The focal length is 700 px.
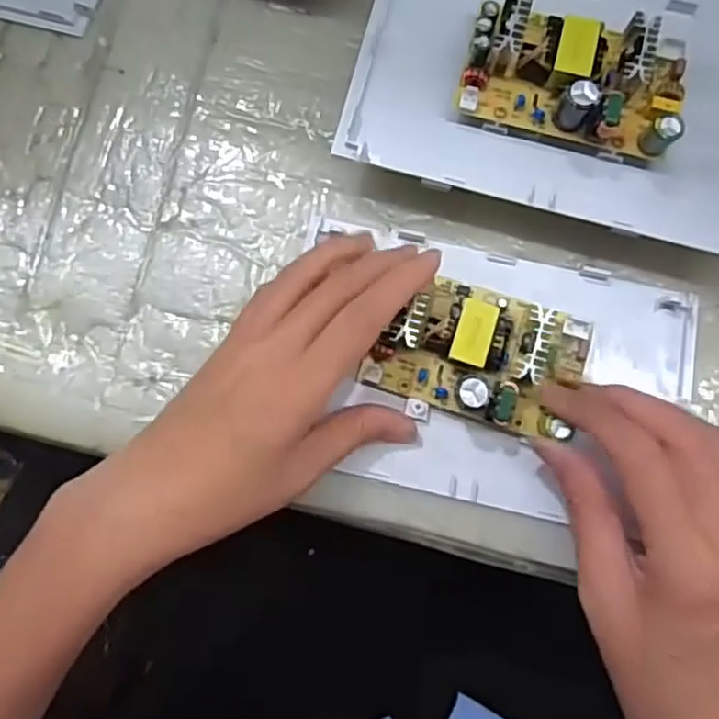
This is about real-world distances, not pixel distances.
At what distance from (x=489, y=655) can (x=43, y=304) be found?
1.618 ft

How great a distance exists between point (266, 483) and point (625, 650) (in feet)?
0.501

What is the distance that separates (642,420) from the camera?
1.003 feet

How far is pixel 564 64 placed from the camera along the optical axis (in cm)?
29.3

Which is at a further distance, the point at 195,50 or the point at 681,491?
the point at 195,50

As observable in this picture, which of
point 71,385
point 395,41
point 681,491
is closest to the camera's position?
point 681,491

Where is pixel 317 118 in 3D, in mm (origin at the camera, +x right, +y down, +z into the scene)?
(-24, -135, 369)

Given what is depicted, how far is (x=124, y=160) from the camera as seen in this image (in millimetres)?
368

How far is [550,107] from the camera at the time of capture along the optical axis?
311 millimetres

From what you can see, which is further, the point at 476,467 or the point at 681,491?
the point at 476,467

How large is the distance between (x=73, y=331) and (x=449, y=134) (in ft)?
0.701

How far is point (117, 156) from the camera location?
1.207 feet

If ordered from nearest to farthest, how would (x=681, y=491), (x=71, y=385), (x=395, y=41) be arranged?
(x=681, y=491)
(x=395, y=41)
(x=71, y=385)

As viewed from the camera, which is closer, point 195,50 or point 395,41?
point 395,41

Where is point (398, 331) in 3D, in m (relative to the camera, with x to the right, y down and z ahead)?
(0.018, -0.016, 0.324)

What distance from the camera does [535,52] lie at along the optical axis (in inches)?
11.95

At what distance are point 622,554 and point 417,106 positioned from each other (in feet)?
0.699

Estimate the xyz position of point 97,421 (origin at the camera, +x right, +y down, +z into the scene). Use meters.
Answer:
(-0.128, 0.026, 0.355)

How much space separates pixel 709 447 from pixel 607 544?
0.188 ft

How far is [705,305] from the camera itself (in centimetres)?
35.7

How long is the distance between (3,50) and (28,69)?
0.77 inches

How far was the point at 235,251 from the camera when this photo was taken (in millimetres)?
363

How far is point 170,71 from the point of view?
1.228 ft
